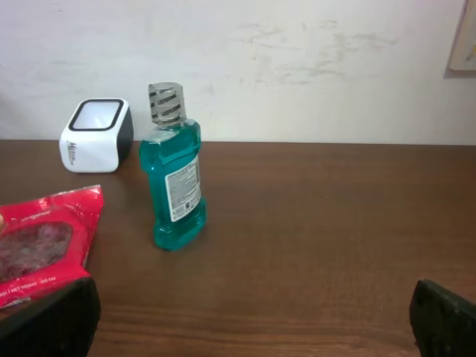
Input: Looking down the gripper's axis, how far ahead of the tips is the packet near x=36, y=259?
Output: 17.0 centimetres
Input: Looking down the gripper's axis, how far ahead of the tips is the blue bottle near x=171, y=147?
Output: 21.4 centimetres
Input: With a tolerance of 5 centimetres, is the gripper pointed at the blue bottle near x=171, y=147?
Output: no
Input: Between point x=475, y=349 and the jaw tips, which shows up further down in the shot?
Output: point x=475, y=349
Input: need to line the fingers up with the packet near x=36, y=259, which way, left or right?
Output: left
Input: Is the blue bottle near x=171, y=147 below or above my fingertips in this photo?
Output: above
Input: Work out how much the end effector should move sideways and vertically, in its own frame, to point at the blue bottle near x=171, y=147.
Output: 7.8 centimetres left / 2.8 centimetres down
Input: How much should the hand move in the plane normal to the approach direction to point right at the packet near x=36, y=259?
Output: 20.7 centimetres left / 12.6 centimetres down
